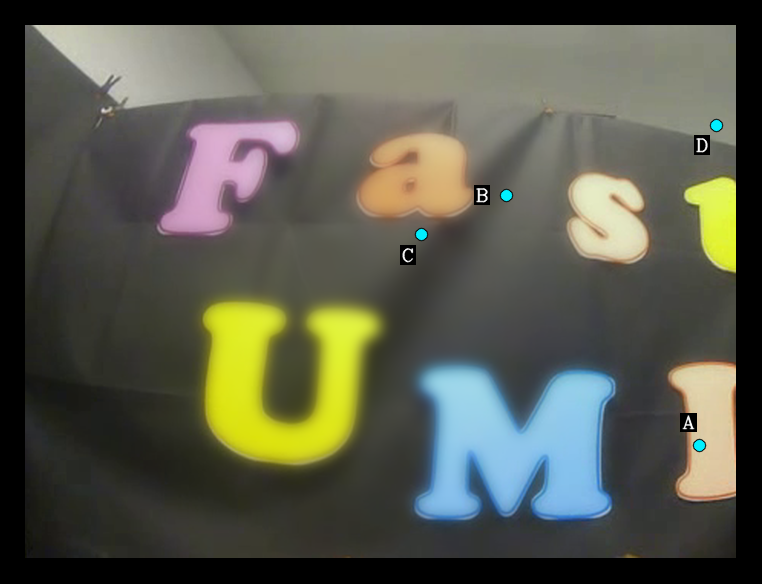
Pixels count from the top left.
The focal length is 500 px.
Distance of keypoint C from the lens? about 93.5 centimetres
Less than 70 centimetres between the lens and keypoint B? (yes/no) no
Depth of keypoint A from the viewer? about 70.8 centimetres
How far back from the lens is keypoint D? about 191.0 centimetres
